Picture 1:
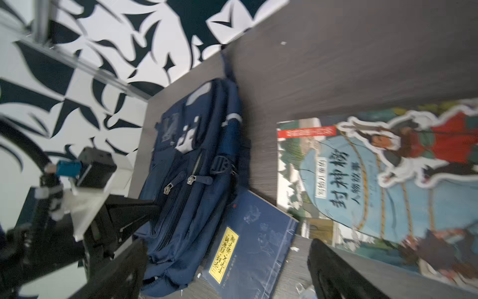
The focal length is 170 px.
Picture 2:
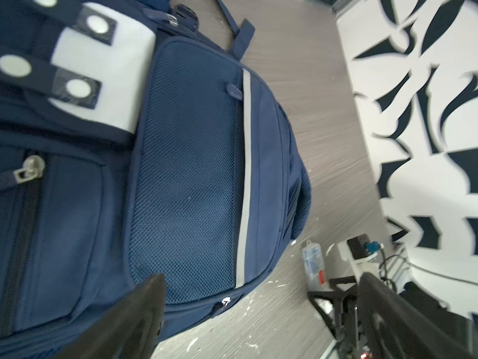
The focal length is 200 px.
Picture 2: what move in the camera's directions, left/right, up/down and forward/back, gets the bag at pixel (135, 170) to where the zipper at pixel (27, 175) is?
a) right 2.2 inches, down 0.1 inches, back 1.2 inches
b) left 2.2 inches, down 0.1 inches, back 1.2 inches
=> b
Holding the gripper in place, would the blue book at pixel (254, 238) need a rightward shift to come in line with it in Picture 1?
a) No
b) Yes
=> a
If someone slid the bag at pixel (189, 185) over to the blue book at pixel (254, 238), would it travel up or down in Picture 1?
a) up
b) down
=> b
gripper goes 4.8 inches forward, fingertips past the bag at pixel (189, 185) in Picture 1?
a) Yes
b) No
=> b
